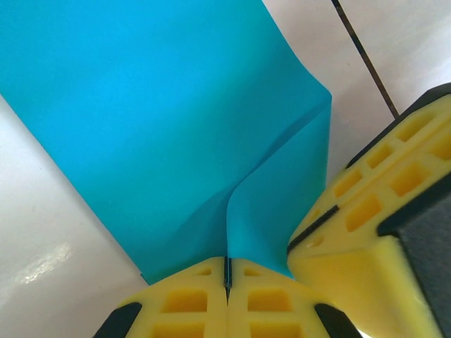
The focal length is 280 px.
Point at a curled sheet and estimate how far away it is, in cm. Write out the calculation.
Position in the image: (177, 110)
Endpoints: (39, 141), (328, 141)
Apparent size = 328 - 39 = 289 px
Real size: about 10.4 cm
Distance from the camera = focal length * real size / apparent size = 280 * 10.4 / 289 = 10.1 cm
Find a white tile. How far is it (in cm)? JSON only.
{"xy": [404, 34], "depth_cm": 14.0}
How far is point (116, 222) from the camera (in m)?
0.086
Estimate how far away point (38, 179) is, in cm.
7.9
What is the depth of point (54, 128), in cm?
8.1
